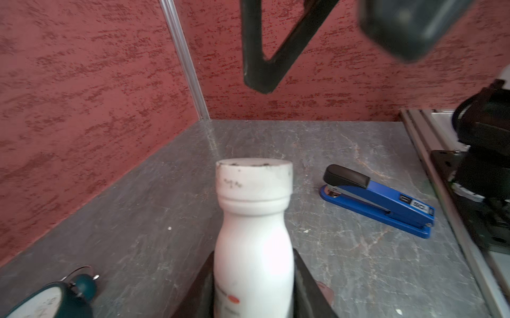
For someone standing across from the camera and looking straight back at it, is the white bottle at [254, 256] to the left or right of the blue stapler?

Right.

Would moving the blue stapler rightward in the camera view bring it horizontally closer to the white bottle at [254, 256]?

No.

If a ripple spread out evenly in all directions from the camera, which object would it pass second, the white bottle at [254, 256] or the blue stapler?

The blue stapler.

